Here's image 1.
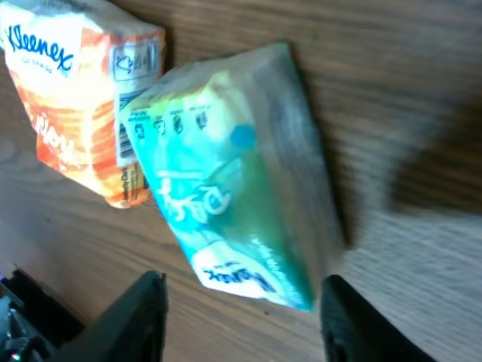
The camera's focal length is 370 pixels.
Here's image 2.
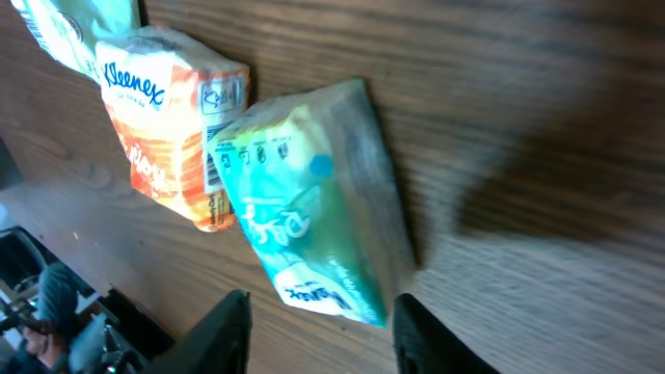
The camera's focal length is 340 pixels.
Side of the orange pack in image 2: left.
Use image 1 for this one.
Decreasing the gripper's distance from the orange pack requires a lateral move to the left.
